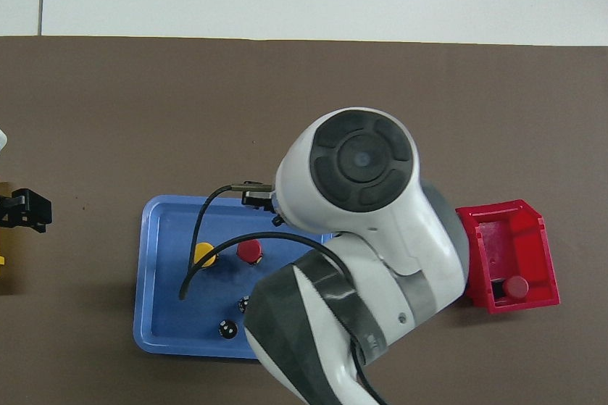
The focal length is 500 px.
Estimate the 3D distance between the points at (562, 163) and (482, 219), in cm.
20.2
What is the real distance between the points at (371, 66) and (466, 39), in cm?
18.1
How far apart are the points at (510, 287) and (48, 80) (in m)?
0.855
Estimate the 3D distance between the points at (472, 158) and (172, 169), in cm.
53.3
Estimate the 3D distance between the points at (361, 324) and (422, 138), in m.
0.629
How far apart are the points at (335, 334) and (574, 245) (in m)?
0.712
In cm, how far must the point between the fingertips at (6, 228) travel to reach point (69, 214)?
22.3
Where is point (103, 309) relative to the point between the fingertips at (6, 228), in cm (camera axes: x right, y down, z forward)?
6.9, 12.8, 19.7
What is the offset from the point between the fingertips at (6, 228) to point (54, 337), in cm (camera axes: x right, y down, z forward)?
-1.2, 17.6, 19.3
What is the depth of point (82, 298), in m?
0.849
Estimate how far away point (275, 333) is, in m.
0.355
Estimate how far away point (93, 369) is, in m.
0.839
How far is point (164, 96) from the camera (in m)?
0.889
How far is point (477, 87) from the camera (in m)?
0.885
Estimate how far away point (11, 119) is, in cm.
88.1
